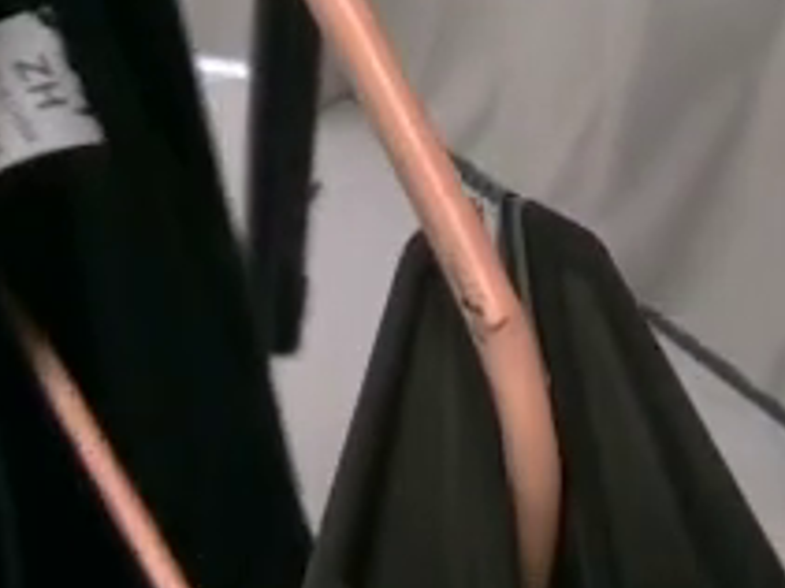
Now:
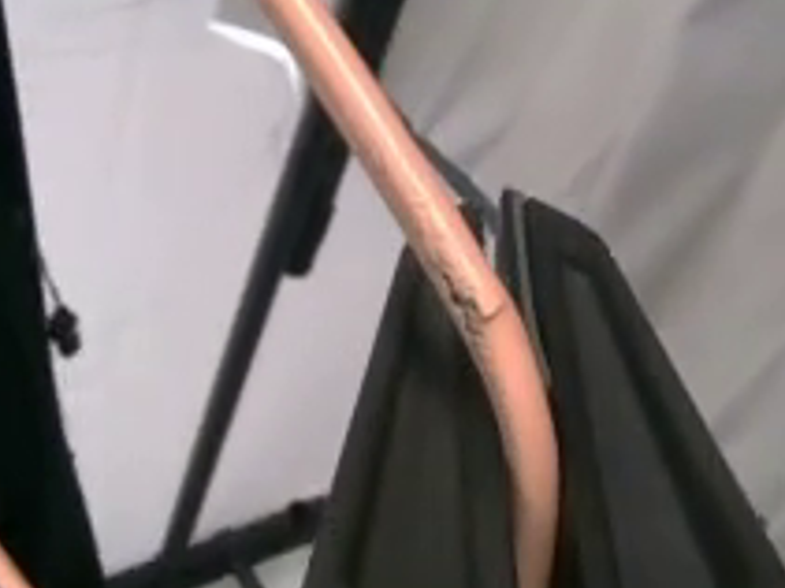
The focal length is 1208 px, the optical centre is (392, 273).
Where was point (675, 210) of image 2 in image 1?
[686, 149]
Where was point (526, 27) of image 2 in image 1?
out of view
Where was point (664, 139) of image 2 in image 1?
[656, 85]
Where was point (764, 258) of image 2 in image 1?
out of view
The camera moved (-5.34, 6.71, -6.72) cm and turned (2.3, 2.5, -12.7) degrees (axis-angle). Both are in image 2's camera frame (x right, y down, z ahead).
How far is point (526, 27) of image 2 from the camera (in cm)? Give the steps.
Match in image 1: out of view, so can't triangulate
Depth ~ 164.2 cm
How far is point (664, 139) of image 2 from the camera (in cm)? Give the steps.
Match in image 1: (656, 85)
Lens distortion: small
Corrected for the turn = (656, 85) rotated by (-2.3, -2.5, 12.7) degrees = (630, 191)
Disparity in y = 191 - 139 = 52 px
Pixels from centre = 191 - 273 = -82 px
Depth = (focal length * move down - pixels from centre * move ahead) / disparity = (1208 * 6.71 - (-82) * (-6.72)) / 52 = (8105.68 - 551.04) / 52 = 7554.64 / 52 = 145.3 cm
